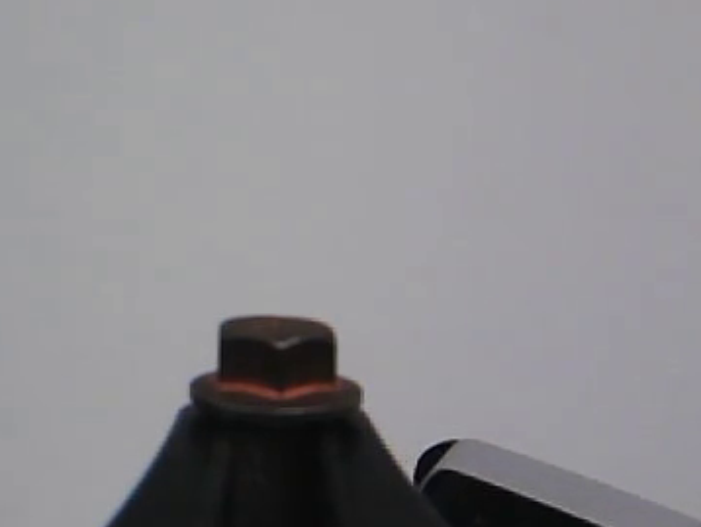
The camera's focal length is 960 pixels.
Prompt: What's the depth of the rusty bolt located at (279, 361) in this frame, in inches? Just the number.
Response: 4.3

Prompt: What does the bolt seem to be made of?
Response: It seems to be made of metal.

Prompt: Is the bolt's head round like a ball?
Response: No, the bolt's head is hexagonal with flat sides.

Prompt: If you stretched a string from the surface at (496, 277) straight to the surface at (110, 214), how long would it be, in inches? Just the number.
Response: 10.5

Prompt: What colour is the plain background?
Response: Light grey

